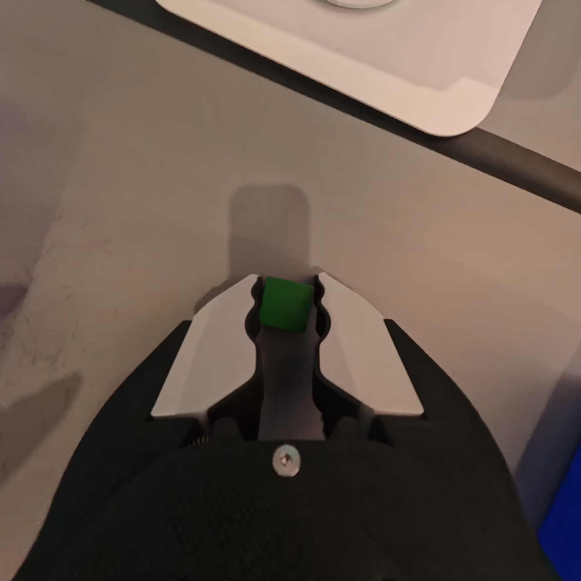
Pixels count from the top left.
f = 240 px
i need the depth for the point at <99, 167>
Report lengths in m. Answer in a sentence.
The range from the camera to the point at <99, 167> is 0.148 m.

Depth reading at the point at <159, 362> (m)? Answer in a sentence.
The distance between the camera and the point at <159, 362> comes out to 0.078 m.

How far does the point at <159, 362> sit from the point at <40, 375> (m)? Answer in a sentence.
The distance of the point at <40, 375> from the point at <159, 362> is about 0.133 m.

